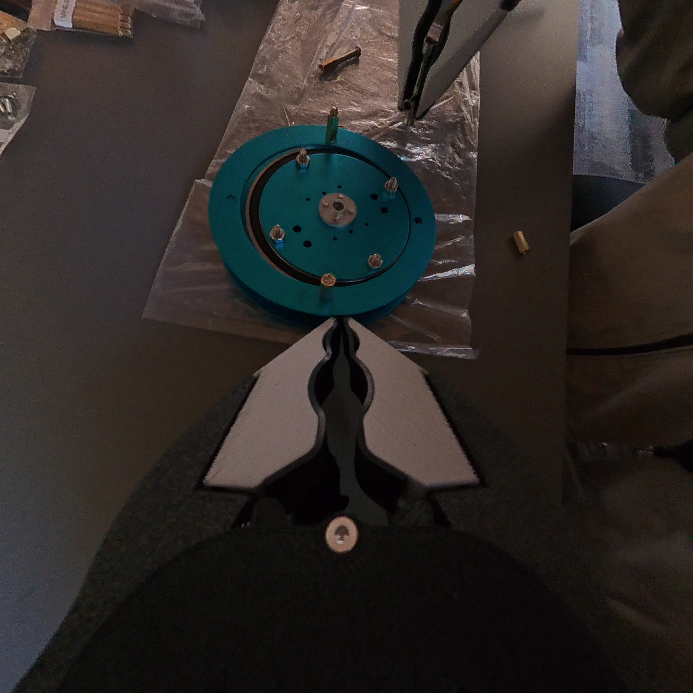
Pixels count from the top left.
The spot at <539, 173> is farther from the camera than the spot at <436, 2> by 0.059 m.
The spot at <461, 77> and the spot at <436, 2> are 0.094 m apart.
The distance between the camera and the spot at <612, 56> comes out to 1.753 m.
